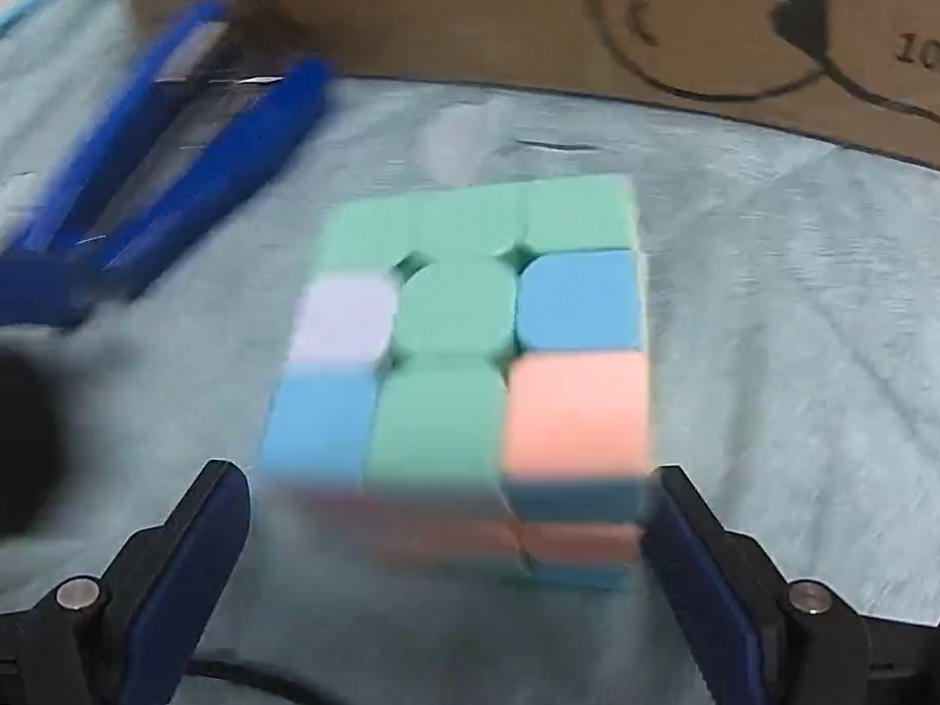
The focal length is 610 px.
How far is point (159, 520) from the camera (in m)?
0.150
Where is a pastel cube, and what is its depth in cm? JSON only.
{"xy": [577, 298], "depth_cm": 10.0}
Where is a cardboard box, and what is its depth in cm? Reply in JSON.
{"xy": [881, 46], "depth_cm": 13.4}
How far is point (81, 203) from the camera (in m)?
0.193
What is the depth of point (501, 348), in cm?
9.8
